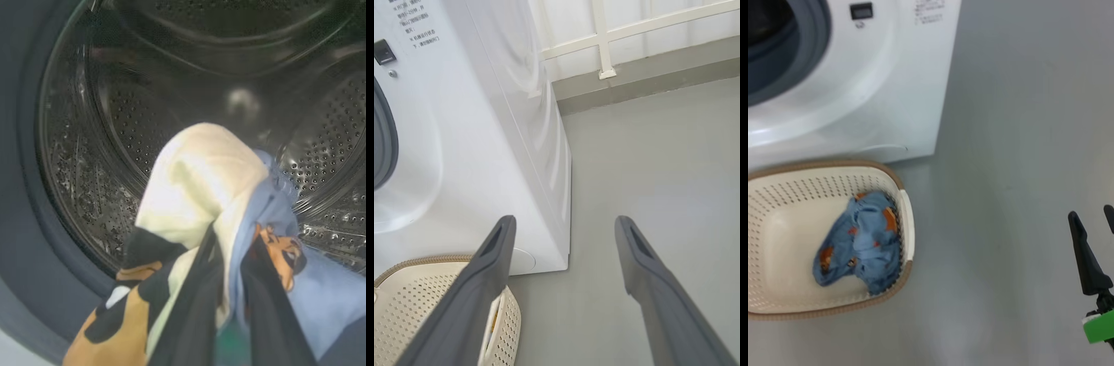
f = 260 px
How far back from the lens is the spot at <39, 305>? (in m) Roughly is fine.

0.18

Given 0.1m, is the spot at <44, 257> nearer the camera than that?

nope

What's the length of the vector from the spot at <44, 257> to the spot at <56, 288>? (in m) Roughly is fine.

0.02

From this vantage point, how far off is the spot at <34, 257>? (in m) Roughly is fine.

0.20

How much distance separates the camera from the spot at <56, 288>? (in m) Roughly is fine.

0.21

